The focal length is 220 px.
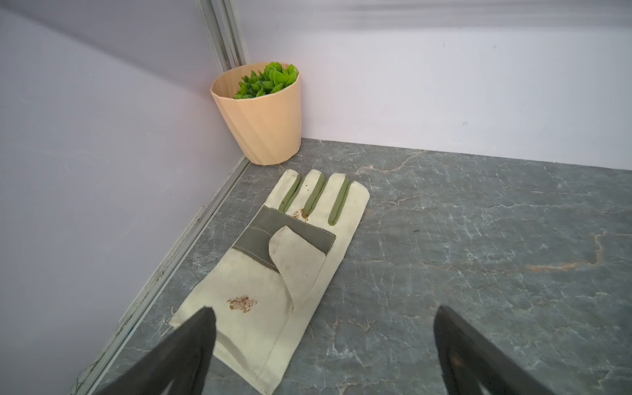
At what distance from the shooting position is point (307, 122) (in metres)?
0.44

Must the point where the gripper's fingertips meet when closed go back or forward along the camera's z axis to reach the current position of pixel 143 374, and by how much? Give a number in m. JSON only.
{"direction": "back", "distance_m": 0.034}

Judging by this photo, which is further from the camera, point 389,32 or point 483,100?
point 483,100

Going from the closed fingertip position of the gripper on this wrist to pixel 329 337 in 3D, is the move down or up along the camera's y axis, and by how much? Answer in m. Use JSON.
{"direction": "down", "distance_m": 0.082}

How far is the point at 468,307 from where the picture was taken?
0.23 m

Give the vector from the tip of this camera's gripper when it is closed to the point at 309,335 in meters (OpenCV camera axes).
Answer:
(-0.009, 0.081, 0.126)

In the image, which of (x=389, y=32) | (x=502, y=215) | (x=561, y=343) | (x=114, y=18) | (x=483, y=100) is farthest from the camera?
(x=483, y=100)

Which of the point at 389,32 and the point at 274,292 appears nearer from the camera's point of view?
the point at 274,292

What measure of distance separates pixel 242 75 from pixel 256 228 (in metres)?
0.26

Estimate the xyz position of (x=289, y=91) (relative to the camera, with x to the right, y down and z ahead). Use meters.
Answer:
(-0.041, -0.140, 0.320)

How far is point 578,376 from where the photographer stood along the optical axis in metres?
0.19

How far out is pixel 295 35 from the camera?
364 millimetres

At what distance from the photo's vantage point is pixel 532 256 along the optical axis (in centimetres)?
25.8

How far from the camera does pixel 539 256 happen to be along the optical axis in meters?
0.26

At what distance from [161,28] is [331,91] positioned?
256 mm

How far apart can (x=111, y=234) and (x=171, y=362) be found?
0.891 ft

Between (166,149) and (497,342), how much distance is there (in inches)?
17.03

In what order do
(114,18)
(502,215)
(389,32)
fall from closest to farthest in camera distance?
1. (114,18)
2. (502,215)
3. (389,32)

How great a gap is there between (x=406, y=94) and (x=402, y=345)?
347 millimetres

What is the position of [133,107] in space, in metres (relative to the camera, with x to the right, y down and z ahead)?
(-0.219, -0.097, 0.261)

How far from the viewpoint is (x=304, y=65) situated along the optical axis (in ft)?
1.28

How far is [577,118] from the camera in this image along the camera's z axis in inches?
13.34

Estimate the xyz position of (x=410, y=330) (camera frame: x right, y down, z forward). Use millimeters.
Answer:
(90, 125, 218)

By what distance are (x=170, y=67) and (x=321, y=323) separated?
1.148 ft

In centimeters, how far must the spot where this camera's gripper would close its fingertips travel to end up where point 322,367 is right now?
14.6

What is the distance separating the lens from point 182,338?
0.07 metres

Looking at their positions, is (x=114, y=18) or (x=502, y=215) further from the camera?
(x=502, y=215)
